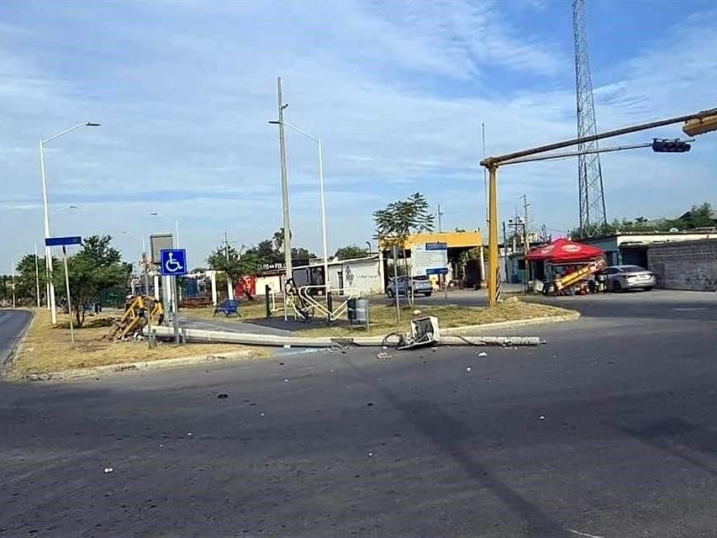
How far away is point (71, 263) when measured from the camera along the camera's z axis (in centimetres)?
3130

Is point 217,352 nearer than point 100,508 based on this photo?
No

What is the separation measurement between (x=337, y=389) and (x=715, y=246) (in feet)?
97.9

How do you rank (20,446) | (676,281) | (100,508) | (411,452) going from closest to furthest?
(100,508) → (411,452) → (20,446) → (676,281)

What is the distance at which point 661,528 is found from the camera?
5.11m

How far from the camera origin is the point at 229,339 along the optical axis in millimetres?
21580

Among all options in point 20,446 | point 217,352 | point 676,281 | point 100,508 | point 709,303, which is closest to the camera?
point 100,508

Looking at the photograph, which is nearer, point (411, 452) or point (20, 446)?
point (411, 452)

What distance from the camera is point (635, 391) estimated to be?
10289 mm

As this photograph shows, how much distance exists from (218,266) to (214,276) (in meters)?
7.66

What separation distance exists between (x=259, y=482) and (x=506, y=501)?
2209 mm

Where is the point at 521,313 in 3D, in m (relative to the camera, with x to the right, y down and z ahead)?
(5.26, 1.45, 24.65)

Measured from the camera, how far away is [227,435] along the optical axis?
8.83 m

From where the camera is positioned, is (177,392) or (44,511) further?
(177,392)

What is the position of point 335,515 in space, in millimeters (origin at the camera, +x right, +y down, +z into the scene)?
(-168, 1828, 5687)

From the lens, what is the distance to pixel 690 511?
5418 millimetres

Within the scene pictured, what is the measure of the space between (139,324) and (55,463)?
16440mm

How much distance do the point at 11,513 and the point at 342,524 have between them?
9.15 ft

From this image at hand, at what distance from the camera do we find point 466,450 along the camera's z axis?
24.4 ft

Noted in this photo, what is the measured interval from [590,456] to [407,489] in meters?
1.92

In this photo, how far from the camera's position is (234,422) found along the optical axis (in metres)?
9.65

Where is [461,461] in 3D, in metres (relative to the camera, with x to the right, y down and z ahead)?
(0.95, 1.77, 7.07)

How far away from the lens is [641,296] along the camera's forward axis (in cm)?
3479
